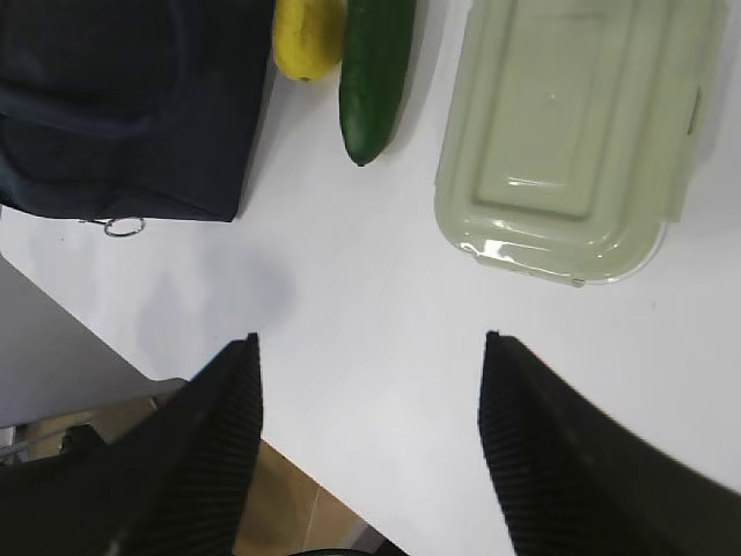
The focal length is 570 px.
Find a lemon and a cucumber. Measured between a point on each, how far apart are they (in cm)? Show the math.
Lemon: at (309, 26), depth ≈ 36.4 cm
Cucumber: at (379, 29), depth ≈ 33.5 cm
Difference in the image plane ≈ 4.6 cm
Depth difference = 36.4 − 33.5 = 2.9 cm
Total distance = √(difference in the image plane² + depth difference²) = √(4.6² + 2.9²) = 5.4 cm
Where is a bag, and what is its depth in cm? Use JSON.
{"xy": [132, 97], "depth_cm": 34.4}
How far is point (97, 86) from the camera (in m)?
0.326
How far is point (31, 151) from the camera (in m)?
0.316
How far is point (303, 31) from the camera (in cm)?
36.4
